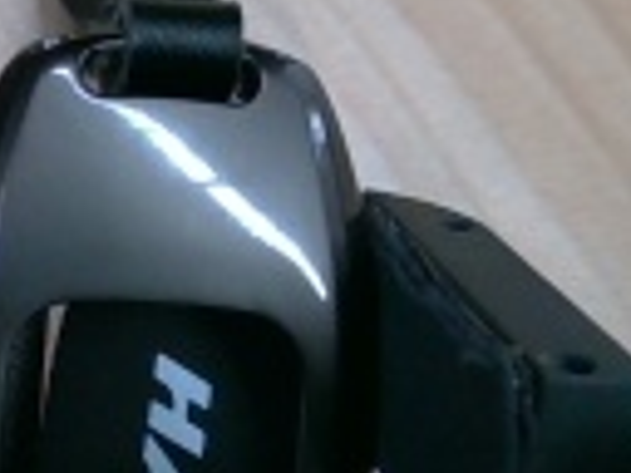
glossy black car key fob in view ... true
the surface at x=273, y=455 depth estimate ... 0.085 m
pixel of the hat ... no hat in view
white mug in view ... false
